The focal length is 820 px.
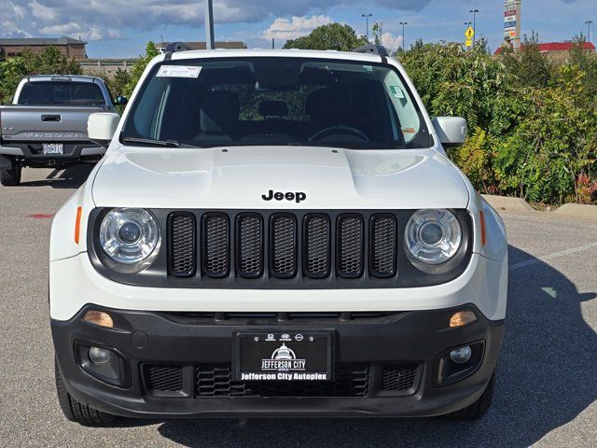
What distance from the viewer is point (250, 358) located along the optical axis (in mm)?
3193

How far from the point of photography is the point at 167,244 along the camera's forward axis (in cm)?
325

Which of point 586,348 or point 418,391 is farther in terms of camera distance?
point 586,348

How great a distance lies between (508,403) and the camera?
4.23 m

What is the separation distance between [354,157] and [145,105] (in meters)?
1.43

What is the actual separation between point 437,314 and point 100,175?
1.61m

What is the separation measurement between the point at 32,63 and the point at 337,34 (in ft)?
112

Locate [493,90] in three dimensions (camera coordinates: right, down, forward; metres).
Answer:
(2.94, -2.01, 12.32)

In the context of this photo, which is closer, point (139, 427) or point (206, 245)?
point (206, 245)

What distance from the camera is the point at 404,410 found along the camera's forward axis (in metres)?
3.30

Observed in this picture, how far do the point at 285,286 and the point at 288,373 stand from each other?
35 cm

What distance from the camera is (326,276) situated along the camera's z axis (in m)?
3.28

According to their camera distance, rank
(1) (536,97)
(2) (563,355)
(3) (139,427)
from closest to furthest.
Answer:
(3) (139,427) → (2) (563,355) → (1) (536,97)

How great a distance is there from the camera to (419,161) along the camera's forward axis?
400 centimetres

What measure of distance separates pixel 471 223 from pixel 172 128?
1.97 meters

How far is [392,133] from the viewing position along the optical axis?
15.7 ft

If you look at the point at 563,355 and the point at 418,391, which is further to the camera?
the point at 563,355

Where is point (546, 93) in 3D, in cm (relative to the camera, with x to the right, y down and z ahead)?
(353, -186, 1170)

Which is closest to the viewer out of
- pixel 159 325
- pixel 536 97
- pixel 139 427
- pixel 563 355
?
pixel 159 325

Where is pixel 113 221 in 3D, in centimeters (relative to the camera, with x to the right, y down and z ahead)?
(-75, -1, 333)

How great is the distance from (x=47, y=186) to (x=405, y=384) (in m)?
11.5

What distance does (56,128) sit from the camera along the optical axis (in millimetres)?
12547

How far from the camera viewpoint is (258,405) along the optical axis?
10.7ft
